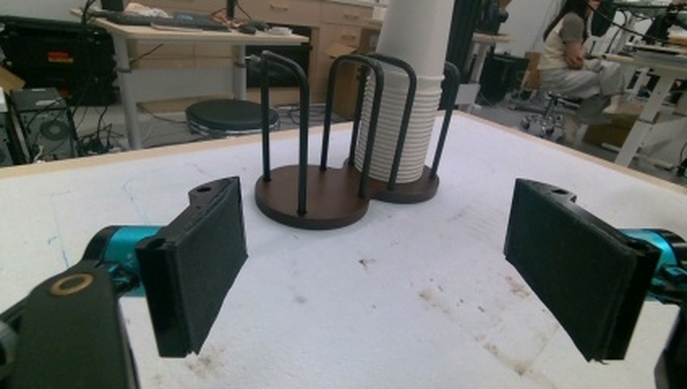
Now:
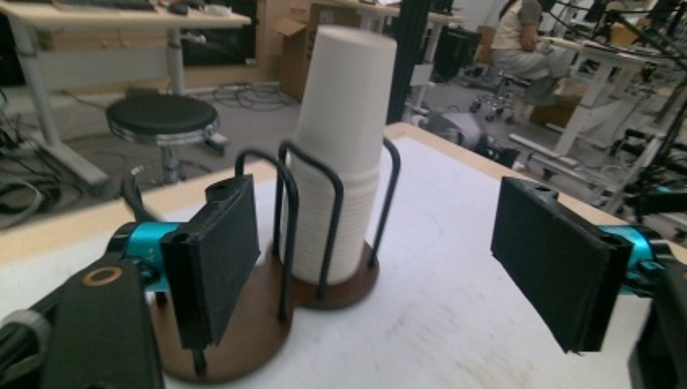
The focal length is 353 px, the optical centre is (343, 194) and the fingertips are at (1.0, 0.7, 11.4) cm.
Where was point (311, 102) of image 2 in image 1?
[392, 22]
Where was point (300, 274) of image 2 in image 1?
[375, 172]
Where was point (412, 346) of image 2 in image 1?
[471, 228]
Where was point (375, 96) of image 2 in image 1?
[441, 13]
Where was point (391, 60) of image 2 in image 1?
out of view
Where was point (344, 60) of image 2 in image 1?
out of view
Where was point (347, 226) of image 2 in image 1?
[415, 126]
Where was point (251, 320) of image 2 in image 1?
[336, 194]
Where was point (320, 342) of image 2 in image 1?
[392, 218]
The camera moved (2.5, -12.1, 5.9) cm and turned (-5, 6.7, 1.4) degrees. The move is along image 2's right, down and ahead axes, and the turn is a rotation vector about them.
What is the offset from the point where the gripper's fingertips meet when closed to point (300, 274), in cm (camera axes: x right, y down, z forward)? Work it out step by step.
In image 1: (375, 172)
Lens distortion: small
Corrected for the turn = (375, 172) rotated by (5, -6.7, -1.4) degrees = (333, 141)
Disparity in y = 141 − 274 = -133 px
Pixels from centre = 141 − 194 = -53 px
Depth = (focal length × move down − pixels from centre × move ahead) / disparity = (353 × (-12.1) − (-53) × 5.9) / (-133) = (-4271.3 − (-312.7)) / (-133) = -3958.6 / (-133) = 29.8 cm
Right of the camera = (x − centre x) × depth / focal length = (300 − 343) × 29.8 / 353 = -3.6 cm
Down from the camera = (y − centre y) × depth / focal length = (274 − 194) × 29.8 / 353 = 6.8 cm
Offset = (right, down, depth) − fingertips = (-3.6, 6.8, 29.8) − (1.0, 0.7, 11.4) = (-4.6, 6.1, 18.4) cm
Would closing now pinch that exact spot? no
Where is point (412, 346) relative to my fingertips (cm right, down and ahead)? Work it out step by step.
In image 1: (471, 228)
Lens distortion: small
Corrected for the turn = (471, 228) rotated by (5, -6.7, -1.4) degrees = (426, 194)
Disparity in y = 194 − 346 = -152 px
Pixels from centre = 194 − 194 = 0 px
Depth = (focal length × move down − pixels from centre × move ahead) / disparity = (353 × (-12.1) − 0 × 5.9) / (-152) = (-4271.3 − 0) / (-152) = -4271.3 / (-152) = 28.1 cm
Right of the camera = (x − centre x) × depth / focal length = (412 − 343) × 28.1 / 353 = 5.5 cm
Down from the camera = (y − centre y) × depth / focal length = (346 − 194) × 28.1 / 353 = 12.1 cm
Offset = (right, down, depth) − fingertips = (5.5, 12.1, 28.1) − (1.0, 0.7, 11.4) = (4.5, 11.4, 16.7) cm
Would closing now pinch that exact spot? no
